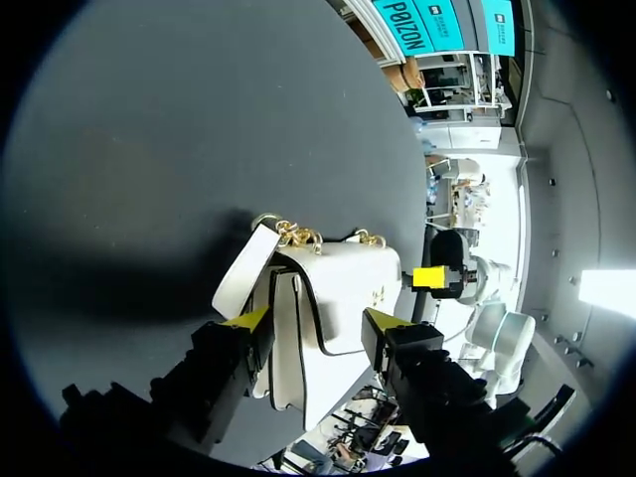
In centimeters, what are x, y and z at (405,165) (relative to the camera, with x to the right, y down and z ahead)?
(21.2, -16.8, 45.5)

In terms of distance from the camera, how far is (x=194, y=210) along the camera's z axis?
0.350 feet

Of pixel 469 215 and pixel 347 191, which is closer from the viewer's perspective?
pixel 347 191

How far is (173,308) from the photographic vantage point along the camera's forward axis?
0.317 ft

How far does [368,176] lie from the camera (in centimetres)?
28.2

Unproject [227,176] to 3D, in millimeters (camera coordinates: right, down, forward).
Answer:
(-58, -38, 122)

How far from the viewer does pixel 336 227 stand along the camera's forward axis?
0.225 m

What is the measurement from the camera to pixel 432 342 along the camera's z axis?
66 mm

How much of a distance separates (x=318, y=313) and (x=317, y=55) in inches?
10.22

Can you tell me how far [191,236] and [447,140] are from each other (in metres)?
4.780

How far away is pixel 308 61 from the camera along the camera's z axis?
0.167m

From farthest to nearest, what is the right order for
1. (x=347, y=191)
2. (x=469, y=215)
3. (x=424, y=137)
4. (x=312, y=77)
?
(x=469, y=215), (x=424, y=137), (x=347, y=191), (x=312, y=77)

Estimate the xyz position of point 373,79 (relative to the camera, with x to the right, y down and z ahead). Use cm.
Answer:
(10.2, -29.0, 30.1)

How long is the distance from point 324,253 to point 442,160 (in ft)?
5.656

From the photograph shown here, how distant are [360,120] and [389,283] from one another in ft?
0.713

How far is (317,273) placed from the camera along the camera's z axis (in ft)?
0.365

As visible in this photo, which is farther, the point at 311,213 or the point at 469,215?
the point at 469,215

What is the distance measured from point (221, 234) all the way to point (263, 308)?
55 millimetres

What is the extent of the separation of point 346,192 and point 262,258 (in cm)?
16.1

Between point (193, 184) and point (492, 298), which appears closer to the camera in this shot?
point (193, 184)

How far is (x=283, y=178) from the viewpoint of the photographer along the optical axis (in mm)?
161

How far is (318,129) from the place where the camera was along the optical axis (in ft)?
0.622

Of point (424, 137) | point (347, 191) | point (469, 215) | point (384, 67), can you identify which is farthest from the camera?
point (469, 215)
